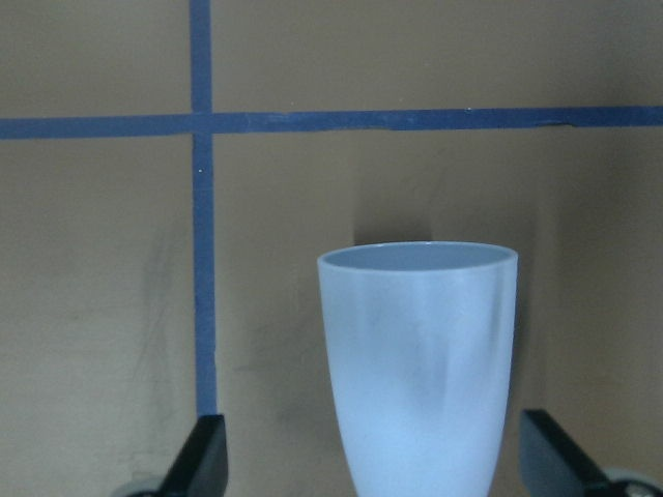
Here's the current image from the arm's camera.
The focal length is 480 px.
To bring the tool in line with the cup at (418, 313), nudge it right.
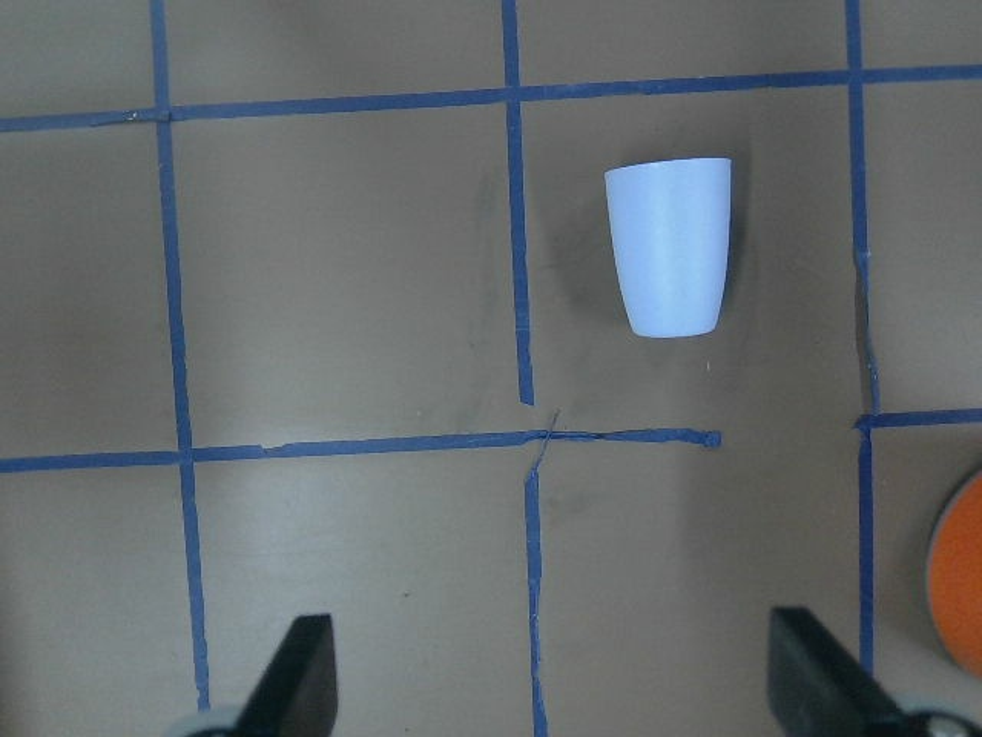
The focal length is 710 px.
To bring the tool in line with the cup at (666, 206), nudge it right.
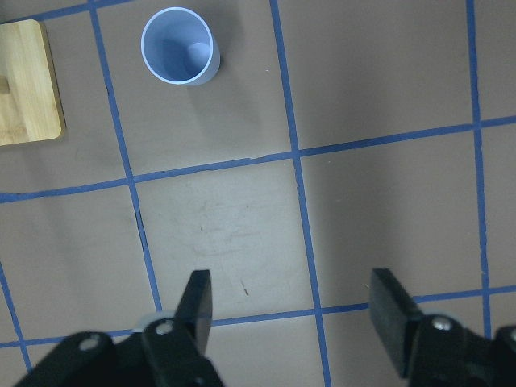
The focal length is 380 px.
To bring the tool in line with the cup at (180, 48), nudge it left.
